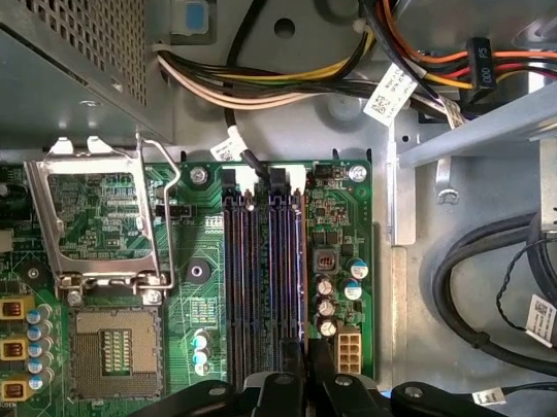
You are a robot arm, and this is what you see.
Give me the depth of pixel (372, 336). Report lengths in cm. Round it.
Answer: 19cm.
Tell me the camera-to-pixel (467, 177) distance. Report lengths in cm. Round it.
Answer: 20cm.
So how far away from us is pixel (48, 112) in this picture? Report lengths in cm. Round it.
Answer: 13cm.
